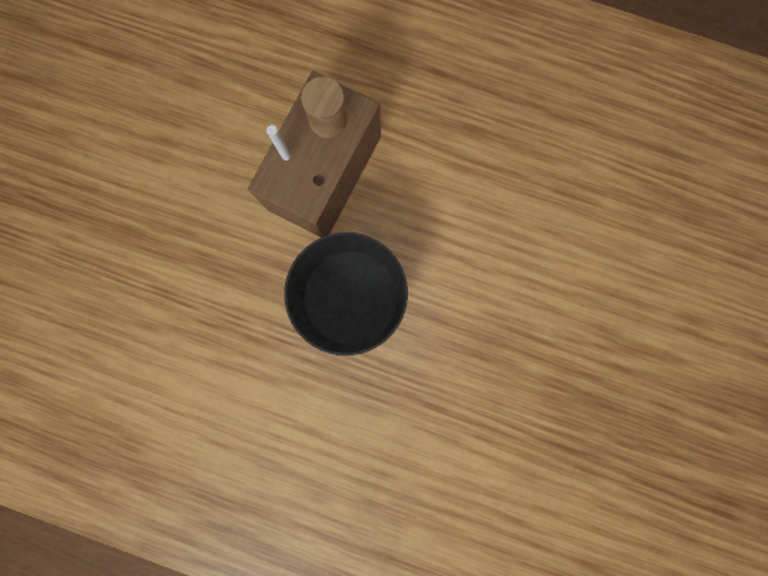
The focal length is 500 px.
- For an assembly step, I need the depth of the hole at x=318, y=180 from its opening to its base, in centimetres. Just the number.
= 0.6
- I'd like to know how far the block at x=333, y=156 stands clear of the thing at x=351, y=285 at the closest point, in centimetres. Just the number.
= 0.8
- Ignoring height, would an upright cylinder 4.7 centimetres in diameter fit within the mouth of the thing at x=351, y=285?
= yep
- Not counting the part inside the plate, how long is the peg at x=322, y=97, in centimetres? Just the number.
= 3.1
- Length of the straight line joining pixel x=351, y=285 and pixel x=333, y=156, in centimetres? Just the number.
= 9.6
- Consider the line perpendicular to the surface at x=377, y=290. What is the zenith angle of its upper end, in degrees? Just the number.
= 0
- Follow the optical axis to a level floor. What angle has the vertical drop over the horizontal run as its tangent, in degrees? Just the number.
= 85
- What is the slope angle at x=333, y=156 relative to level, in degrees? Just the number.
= 0
